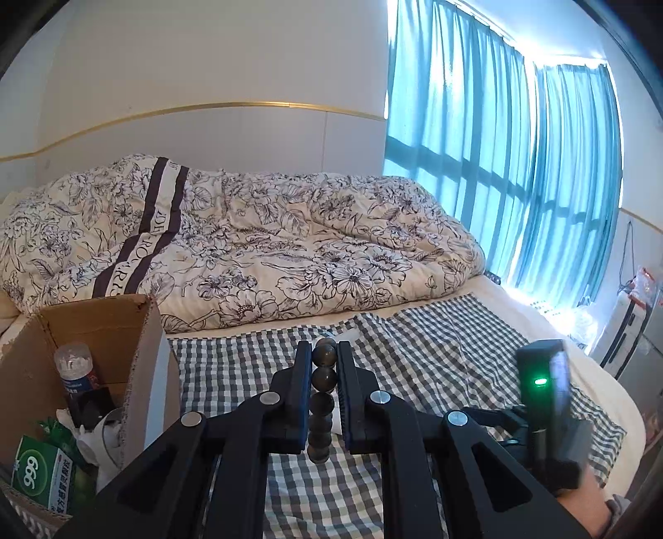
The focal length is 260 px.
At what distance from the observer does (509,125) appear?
1300 millimetres

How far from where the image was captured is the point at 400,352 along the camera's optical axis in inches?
15.36

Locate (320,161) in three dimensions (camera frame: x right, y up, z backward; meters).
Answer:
(-0.004, 0.599, -1.149)

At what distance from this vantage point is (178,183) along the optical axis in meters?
0.710

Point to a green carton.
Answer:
(39, 477)

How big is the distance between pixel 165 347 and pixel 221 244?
451 millimetres

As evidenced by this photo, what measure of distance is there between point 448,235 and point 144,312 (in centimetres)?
75.3

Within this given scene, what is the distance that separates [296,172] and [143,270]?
88.2 cm

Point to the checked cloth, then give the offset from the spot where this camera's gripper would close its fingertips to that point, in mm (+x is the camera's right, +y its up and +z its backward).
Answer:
(435,357), offset (203, -94, -278)

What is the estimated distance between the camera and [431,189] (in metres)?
1.426

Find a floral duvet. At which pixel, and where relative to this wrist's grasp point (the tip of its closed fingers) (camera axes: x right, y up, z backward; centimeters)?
(269,249), offset (-12.7, 12.2, -49.1)

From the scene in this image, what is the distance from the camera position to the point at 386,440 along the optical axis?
6.4 centimetres

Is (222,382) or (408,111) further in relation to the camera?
(408,111)

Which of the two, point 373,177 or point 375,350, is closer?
point 375,350

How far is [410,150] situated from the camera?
1.291 metres

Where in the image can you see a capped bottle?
(75,369)

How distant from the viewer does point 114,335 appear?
25.6 centimetres

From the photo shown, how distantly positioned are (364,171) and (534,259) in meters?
1.819

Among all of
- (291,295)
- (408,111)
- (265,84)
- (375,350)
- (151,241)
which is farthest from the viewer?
(408,111)

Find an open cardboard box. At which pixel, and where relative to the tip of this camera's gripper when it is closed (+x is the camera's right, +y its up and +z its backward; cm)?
[141,365], offset (-15.4, -3.5, -4.1)

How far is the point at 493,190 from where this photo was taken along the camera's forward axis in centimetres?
157.0

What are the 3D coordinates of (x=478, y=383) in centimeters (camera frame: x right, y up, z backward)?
(25.5, -16.0, -33.5)
